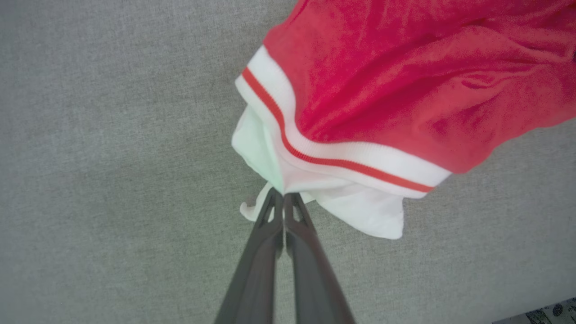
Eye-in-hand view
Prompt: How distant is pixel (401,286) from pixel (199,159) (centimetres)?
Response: 16.6

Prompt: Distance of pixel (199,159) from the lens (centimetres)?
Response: 14.7

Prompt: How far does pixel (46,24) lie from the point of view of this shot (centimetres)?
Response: 14.7

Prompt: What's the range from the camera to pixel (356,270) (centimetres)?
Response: 15.1

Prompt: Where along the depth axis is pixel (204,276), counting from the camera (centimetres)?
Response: 14.7

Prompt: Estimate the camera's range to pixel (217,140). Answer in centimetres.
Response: 14.7

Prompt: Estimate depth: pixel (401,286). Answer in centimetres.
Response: 15.4

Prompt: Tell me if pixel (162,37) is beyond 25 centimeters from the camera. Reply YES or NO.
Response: NO

